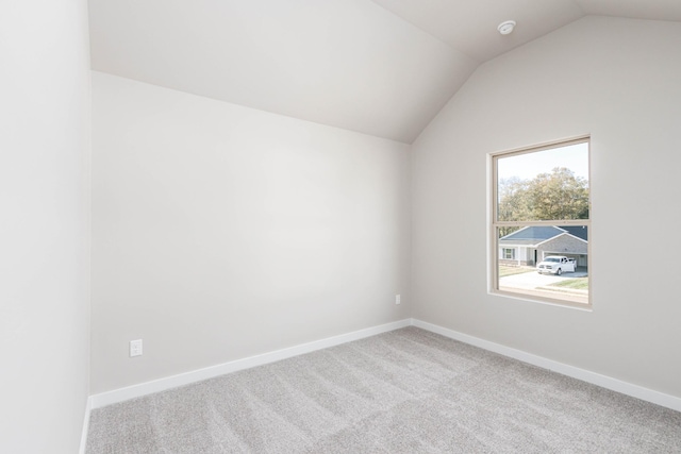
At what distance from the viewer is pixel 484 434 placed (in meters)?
2.02

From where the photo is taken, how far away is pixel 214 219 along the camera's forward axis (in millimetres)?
2777

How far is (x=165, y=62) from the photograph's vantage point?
2.39m

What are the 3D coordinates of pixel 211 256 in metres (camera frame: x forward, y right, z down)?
(2.77, -1.11, 0.26)

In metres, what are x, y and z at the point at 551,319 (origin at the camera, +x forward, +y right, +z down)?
(2.93, 1.92, 0.84)

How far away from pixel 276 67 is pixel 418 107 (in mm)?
1749

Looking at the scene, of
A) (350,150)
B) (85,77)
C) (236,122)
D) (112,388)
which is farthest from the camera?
(350,150)

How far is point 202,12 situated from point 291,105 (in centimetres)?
106

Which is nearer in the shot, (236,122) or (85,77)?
(85,77)

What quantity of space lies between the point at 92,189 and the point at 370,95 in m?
2.57

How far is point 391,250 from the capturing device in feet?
13.4

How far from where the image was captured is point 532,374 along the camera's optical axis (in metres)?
2.82

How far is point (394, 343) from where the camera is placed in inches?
141

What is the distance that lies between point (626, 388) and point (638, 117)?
2.09 m

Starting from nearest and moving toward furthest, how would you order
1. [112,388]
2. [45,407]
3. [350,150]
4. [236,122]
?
[45,407]
[112,388]
[236,122]
[350,150]

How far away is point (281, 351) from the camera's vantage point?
3152mm

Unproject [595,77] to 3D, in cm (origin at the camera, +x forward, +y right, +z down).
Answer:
(268, 212, -125)

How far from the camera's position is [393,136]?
403 cm

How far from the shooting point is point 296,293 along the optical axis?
328cm

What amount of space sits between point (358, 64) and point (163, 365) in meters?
3.05

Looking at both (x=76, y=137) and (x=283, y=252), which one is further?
(x=283, y=252)

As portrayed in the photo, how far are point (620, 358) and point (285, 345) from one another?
2827mm
